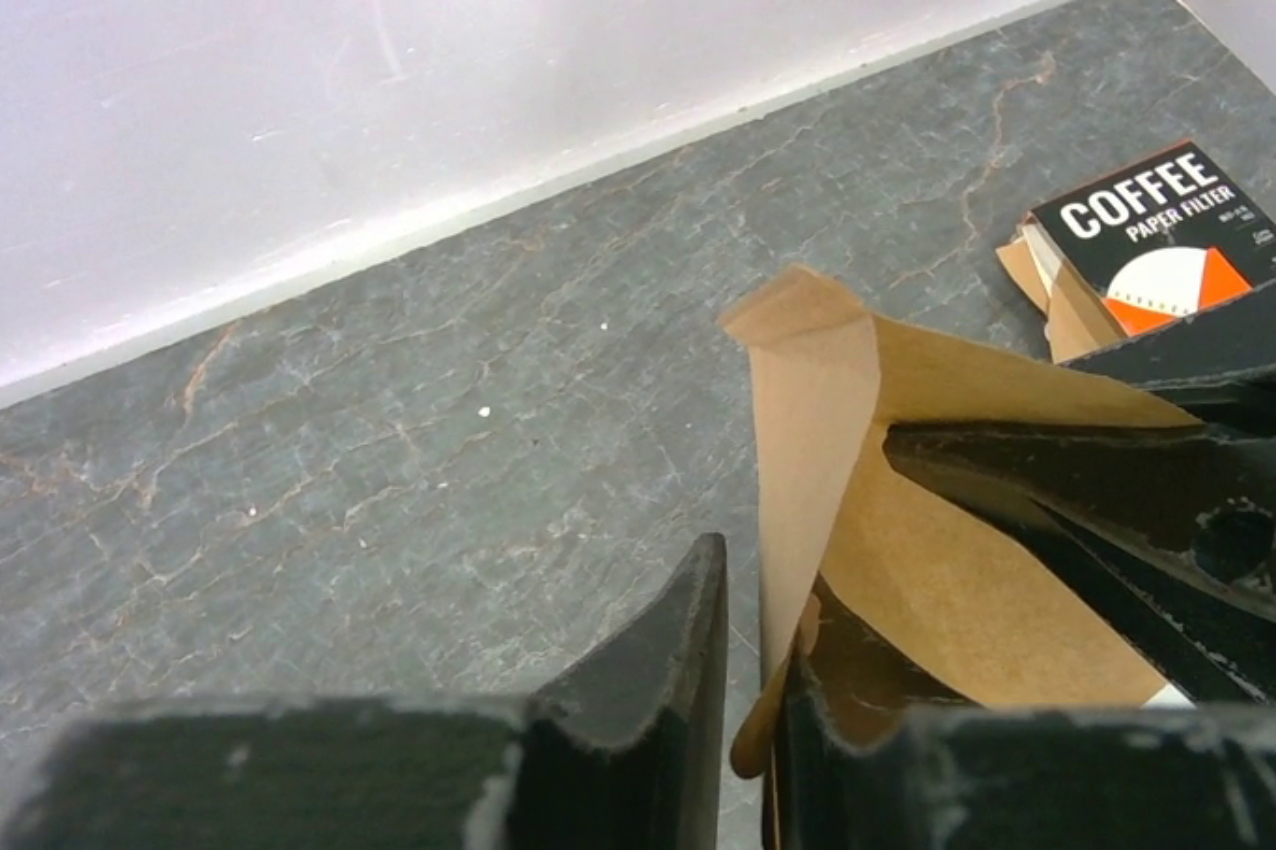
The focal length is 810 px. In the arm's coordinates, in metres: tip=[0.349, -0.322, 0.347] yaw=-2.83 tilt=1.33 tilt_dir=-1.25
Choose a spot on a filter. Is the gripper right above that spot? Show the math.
Filter: pixel (961, 600)
Going straight down, the gripper lands at: (768, 739)
Offset right in the picture ≈ 0.039 m
Offset up in the picture ≈ -0.010 m (as if seen from straight overhead; perspective puts the point's pixel above the landing spot)
Picture right, in the arm's axes = (cos(yaw), sin(yaw)) = (cos(-2.83), sin(-2.83)) = (-0.952, -0.307)
Picture up, in the arm's axes = (-sin(yaw), cos(yaw)) = (0.307, -0.952)
Move = offset right × picture right + offset up × picture up = 0.039 × (-0.952, -0.307) + (-0.010) × (0.307, -0.952) = (-0.040, -0.002) m
New position = tip + move = (0.349, -0.322) + (-0.040, -0.002) = (0.309, -0.324) m
Length of the move = √((-0.040)² + (-0.002)²) = 0.040 m
Lined up (within 0.02 m)? 0.040 ≥ 0.02, so no
